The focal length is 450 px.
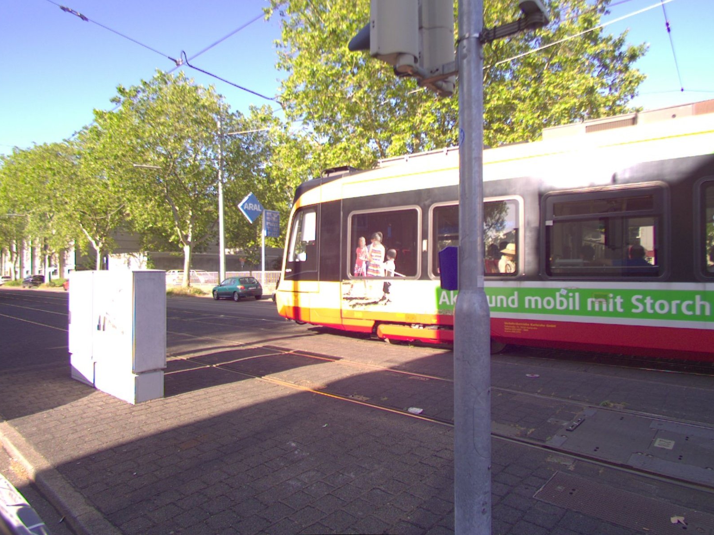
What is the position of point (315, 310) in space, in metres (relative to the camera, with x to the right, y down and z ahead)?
(-0.86, 0.87, 9.19)

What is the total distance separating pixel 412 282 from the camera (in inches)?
298

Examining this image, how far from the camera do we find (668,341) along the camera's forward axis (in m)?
5.70

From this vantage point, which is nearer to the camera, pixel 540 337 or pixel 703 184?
pixel 703 184

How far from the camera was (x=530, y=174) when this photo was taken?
6694 mm

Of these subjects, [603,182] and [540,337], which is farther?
[540,337]

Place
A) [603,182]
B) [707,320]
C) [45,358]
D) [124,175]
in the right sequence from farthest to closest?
[124,175] → [45,358] → [603,182] → [707,320]

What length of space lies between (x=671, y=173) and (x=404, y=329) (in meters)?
4.69

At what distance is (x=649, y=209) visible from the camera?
5.73 m

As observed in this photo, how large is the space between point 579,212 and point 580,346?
1829 mm

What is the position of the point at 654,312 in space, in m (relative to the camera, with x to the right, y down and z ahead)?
(3.81, 0.56, 5.74)

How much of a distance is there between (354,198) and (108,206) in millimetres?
33088

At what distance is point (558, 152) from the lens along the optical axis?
6.43 meters

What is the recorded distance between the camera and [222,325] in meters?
12.2

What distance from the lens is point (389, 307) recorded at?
7.90 metres

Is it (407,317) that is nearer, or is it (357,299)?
(407,317)

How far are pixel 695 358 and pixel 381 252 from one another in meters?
4.73

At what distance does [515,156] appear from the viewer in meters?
6.82

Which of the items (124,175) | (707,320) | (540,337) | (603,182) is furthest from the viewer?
(124,175)

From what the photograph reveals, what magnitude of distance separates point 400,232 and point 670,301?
4.05 m

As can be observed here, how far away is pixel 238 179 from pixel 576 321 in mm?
30509

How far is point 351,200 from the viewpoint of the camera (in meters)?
8.48

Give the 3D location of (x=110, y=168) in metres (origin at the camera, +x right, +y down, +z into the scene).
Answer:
(-15.70, -6.14, 28.16)
